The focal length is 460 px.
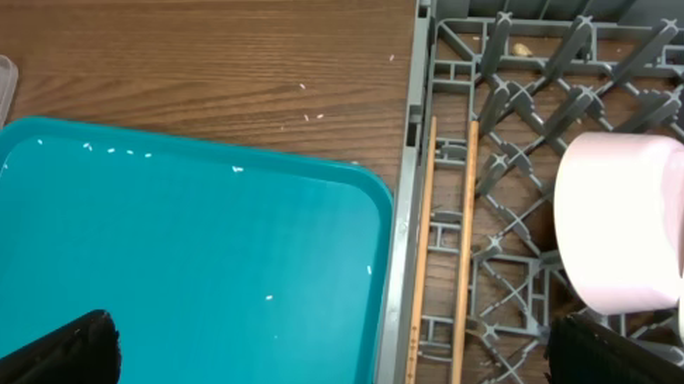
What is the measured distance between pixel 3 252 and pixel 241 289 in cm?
24.1

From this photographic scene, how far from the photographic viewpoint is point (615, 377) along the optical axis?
76mm

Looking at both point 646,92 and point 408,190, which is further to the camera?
point 646,92

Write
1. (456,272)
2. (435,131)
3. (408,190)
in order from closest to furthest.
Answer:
(408,190) → (456,272) → (435,131)

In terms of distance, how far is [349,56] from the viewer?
429 mm

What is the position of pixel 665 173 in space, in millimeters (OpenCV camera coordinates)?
(176, -10, 250)

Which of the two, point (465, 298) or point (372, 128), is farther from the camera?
point (372, 128)

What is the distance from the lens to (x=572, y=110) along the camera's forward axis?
1.037 feet

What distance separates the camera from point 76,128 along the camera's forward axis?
436mm

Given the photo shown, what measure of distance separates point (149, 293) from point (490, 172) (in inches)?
11.90

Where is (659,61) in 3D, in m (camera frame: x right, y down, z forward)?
(0.255, -0.105, 0.363)

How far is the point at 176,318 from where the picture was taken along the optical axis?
1.279 feet

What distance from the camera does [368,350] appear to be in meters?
0.361

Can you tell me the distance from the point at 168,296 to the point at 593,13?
0.430 metres

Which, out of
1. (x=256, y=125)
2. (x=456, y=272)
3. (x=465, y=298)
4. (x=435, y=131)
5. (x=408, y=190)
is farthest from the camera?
(x=256, y=125)

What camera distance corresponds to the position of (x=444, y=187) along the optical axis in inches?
15.02

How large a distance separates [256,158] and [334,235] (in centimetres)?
9.8

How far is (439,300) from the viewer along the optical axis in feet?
1.180

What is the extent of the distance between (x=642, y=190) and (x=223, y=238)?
310 millimetres

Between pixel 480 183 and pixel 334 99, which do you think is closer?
pixel 480 183

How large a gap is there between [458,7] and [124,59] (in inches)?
13.26

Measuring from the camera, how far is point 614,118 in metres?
0.377

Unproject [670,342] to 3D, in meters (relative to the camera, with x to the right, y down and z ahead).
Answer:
(0.236, 0.108, 0.335)
